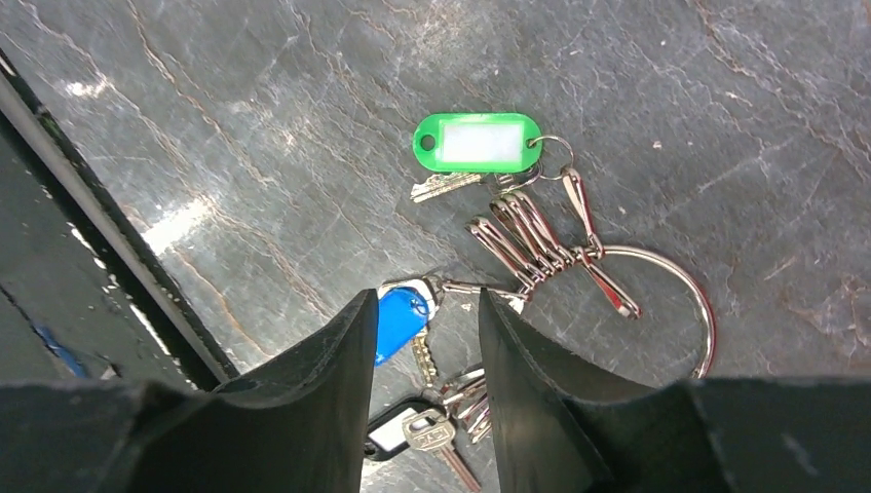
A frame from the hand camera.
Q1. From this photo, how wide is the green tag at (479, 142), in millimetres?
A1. 22 mm

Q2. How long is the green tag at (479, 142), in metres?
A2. 0.049 m

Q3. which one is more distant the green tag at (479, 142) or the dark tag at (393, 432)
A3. The dark tag

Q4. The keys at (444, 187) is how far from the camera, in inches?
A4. 7.0 in

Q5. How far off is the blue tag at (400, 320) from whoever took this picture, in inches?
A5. 7.5 in

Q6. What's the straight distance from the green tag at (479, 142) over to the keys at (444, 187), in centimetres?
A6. 2.3 cm

